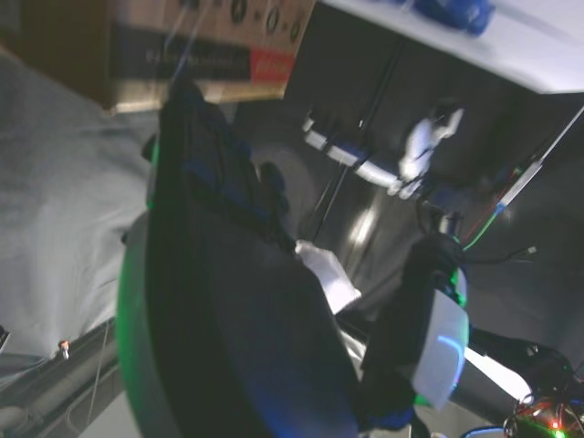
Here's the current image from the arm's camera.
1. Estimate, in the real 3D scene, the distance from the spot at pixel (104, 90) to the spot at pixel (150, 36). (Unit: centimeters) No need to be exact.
4 cm.
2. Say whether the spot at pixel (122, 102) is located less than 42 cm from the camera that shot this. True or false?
True.
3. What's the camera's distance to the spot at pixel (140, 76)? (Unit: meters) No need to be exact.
0.17 m.
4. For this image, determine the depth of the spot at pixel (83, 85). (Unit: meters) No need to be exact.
0.16 m.
